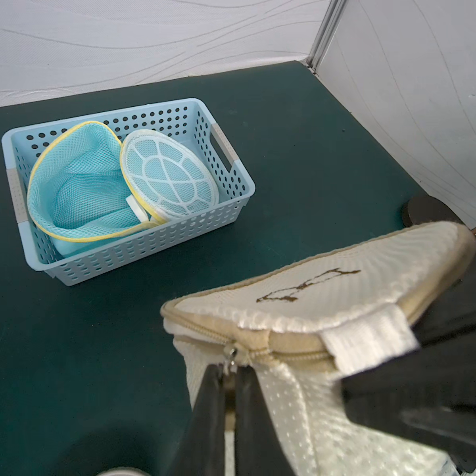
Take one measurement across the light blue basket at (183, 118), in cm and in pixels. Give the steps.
Real span ≈ 29.5 cm
Edges: (15, 212), (243, 166)
Apparent span = √((243 - 15)² + (212 - 166)²) = 233 px
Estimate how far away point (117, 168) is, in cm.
42.1
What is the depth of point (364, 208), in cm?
53.3
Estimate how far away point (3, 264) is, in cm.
35.8
